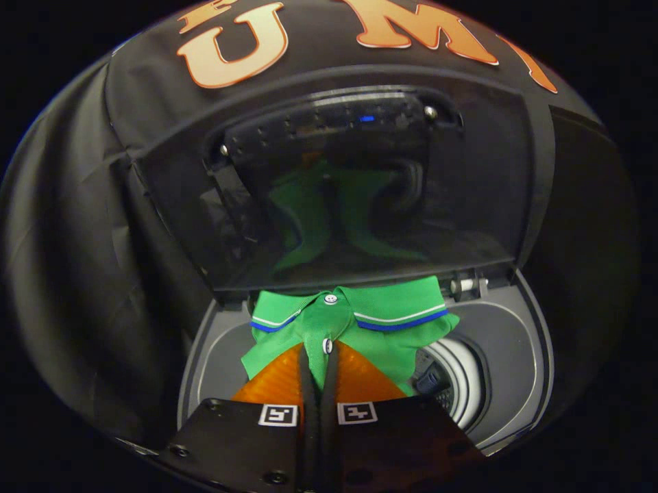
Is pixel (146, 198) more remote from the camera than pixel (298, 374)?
Yep.
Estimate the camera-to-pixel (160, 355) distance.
16.6 in.
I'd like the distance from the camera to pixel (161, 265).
21.1 in.
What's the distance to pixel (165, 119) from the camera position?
15.3 in.
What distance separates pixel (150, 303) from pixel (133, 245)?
8.0 in.
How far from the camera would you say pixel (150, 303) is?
18.4 in.
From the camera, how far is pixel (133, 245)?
16.8 in.
